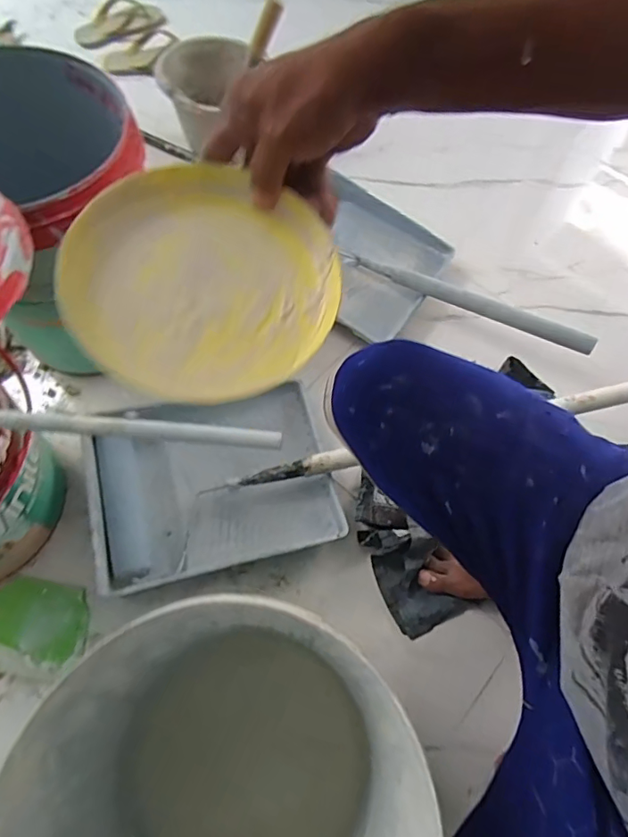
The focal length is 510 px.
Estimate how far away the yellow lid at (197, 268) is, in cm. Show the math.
Opposite edges: (54, 283), (341, 283)
Actual span ≈ 19.2 cm
Span in the image = 341 − 54 = 287 px
Distance = focal length × actual span / span in the image = 510 × 19.2 / 287 = 34.1 cm
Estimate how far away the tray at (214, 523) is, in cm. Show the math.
Opposite edges: (91, 542), (332, 479)
Actual span ≈ 38.6 cm
Span in the image = √((332 − 91)² + (542 − 479)²) = 249 px
Distance = focal length × actual span / span in the image = 510 × 38.6 / 249 = 79.1 cm
